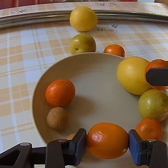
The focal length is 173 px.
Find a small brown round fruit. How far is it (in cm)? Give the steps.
Pixel: (56, 118)
Edge pixels: (53, 129), (62, 107)
Size in pixels = sqrt((62 - 53)^2 + (129 - 107)^2) = 24 px
Physical size ≈ 2.8 cm
Distance = focal length * physical size / size in pixels = 173 * 2.8 / 24 = 20.2 cm
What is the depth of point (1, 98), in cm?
21.6
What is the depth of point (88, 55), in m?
0.27
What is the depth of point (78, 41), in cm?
27.0
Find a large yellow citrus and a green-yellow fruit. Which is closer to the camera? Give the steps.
Large yellow citrus: pixel (131, 76), depth ≈ 23.7 cm
Green-yellow fruit: pixel (83, 44), depth ≈ 27.0 cm
Compare the depths: 23.7 < 27.0
Closer: large yellow citrus
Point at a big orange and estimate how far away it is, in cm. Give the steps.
Pixel: (107, 140)
Edge pixels: (107, 122), (107, 159)
Size in pixels = 159 - 122 = 37 px
Physical size ≈ 3.0 cm
Distance = focal length * physical size / size in pixels = 173 * 3.0 / 37 = 14.0 cm
